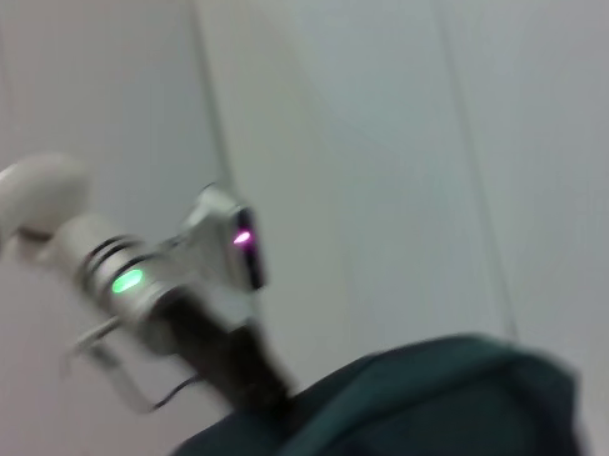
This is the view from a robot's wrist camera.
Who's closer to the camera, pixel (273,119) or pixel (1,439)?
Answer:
pixel (273,119)
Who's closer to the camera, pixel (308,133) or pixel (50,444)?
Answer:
pixel (308,133)
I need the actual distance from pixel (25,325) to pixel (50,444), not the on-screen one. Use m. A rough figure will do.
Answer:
approximately 0.2 m
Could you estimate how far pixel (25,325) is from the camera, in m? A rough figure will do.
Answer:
approximately 1.4 m
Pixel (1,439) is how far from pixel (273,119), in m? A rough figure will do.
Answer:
approximately 0.8 m
